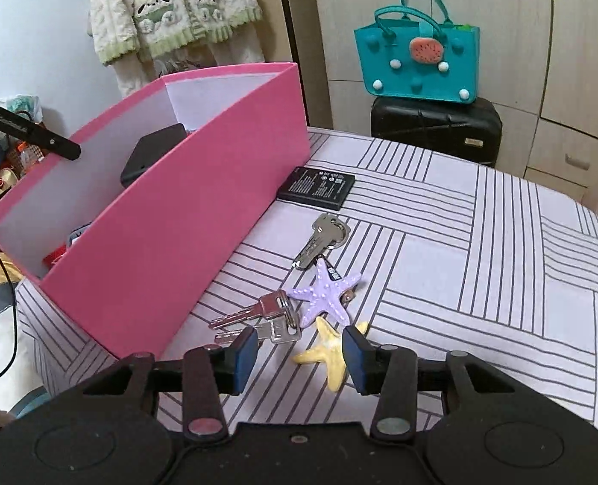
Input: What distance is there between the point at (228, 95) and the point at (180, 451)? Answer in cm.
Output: Best guess: 36.5cm.
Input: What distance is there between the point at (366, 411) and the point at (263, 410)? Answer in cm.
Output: Best guess: 6.3cm.
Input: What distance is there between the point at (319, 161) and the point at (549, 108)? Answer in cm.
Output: Best guess: 85.3cm.
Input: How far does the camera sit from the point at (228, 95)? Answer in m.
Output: I'd estimate 0.339m.
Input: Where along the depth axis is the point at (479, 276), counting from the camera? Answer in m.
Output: The depth is 0.218m.
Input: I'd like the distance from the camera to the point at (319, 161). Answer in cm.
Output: Depth: 34.7cm.
